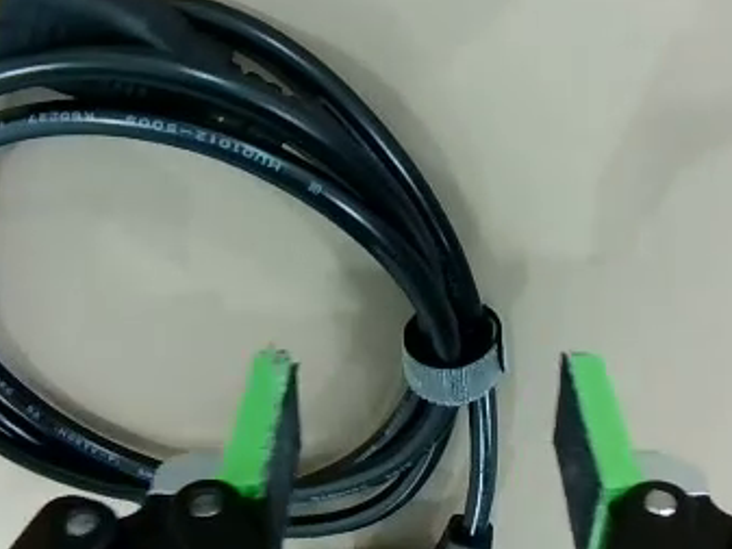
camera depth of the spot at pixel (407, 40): 14 cm
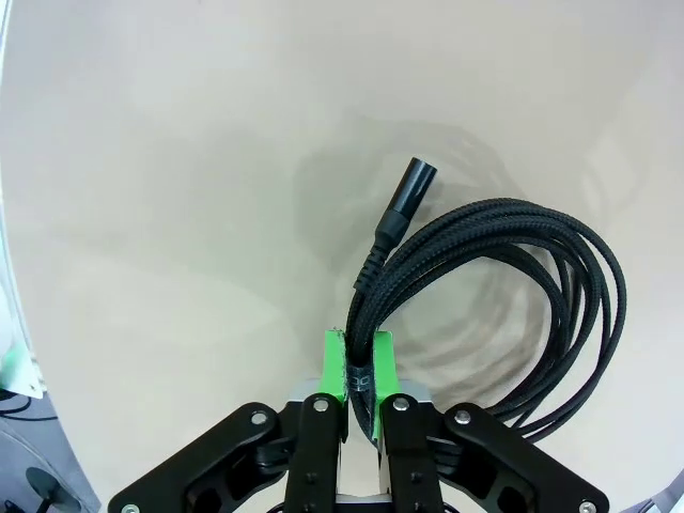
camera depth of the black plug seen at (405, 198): 13 cm
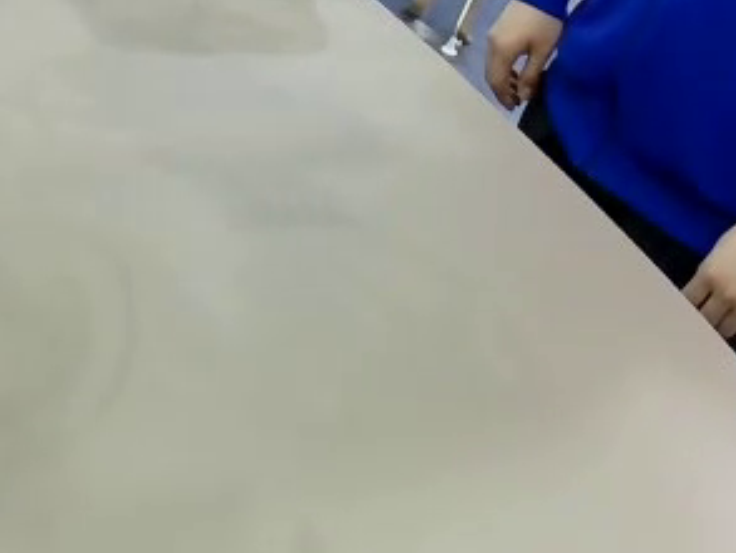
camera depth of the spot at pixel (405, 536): 40 cm
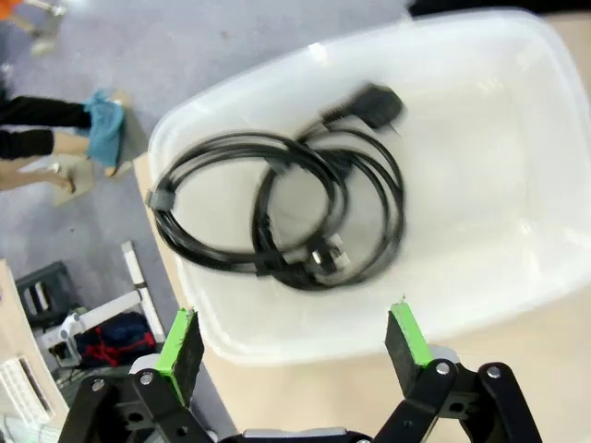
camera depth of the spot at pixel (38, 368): 78 cm
